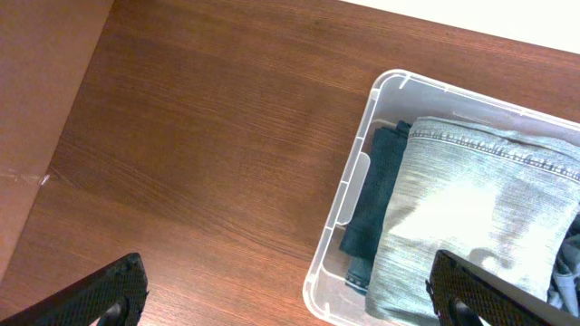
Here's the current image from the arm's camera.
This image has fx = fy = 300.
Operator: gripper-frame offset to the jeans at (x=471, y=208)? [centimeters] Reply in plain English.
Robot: The TCP reaches the jeans at (x=471, y=208) after a tool-frame translation of 20.3 centimeters right, 11.7 centimeters down and 20.1 centimeters forward.
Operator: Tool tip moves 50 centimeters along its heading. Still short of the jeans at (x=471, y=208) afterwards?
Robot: No.
